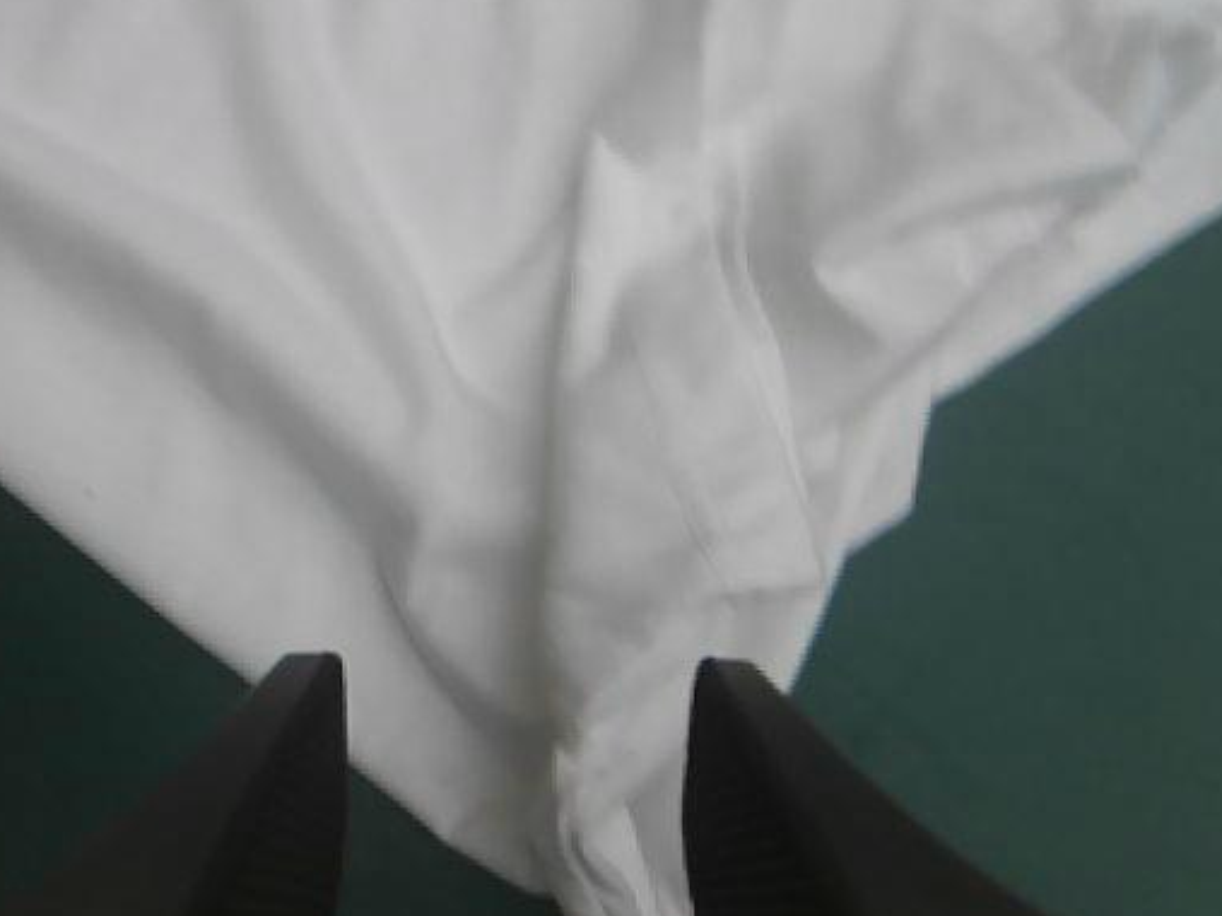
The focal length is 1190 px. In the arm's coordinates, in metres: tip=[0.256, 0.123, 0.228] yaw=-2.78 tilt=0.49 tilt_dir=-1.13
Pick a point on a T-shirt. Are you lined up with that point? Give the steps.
T-shirt: pixel (341, 268)
Where the gripper would land: (532, 655)
Error right in the picture ≈ -0.046 m
Error up in the picture ≈ 0.087 m
Picture right, in the arm's axes = (cos(yaw), sin(yaw)) = (cos(-2.78), sin(-2.78)) = (-0.935, -0.354)
Picture up, in the arm's axes = (-sin(yaw), cos(yaw)) = (0.354, -0.935)
Move = error right · picture right + error up · picture up = -0.046 · (-0.935, -0.354) + 0.087 · (0.354, -0.935) = (0.074, -0.065) m
Target = tip + move = (0.256, 0.123) + (0.074, -0.065) = (0.330, 0.058) m
Length of the move = √(0.074² + (-0.065)²) = 0.098 m
Lined up (within 0.02 m)? 0.098 ≥ 0.02, so no
